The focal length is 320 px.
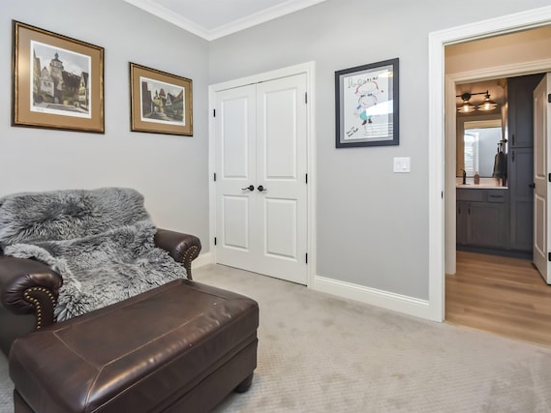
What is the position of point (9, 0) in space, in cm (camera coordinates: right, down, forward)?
(-179, -138, 214)

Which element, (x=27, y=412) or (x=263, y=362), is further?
(x=263, y=362)

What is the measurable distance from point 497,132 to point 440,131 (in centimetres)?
347

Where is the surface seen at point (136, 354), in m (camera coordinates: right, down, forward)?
(-0.49, 0.52, 1.12)

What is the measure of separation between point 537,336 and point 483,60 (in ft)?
8.12

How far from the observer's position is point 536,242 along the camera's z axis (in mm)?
3524

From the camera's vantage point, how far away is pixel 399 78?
2395 mm

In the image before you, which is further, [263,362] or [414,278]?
[414,278]

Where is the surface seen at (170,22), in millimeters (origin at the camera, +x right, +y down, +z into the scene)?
(-1036, -1824, 3149)

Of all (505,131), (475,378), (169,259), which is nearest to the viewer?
(475,378)

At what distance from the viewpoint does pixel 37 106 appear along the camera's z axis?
7.55ft

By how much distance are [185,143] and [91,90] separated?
3.32 feet

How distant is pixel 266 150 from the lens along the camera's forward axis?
3.21m

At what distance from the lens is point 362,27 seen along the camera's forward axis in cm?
255

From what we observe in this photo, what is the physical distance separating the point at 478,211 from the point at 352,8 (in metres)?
3.28

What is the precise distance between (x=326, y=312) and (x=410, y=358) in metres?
0.73

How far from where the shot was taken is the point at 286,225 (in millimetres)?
3142

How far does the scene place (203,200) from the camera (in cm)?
364

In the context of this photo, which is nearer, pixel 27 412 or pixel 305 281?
pixel 27 412

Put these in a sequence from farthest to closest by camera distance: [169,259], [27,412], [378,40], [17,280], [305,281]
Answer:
[305,281] > [378,40] > [169,259] > [17,280] > [27,412]

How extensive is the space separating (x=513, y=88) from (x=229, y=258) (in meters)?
4.11

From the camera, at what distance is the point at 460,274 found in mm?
3451

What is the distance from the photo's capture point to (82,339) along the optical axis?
48.3 inches
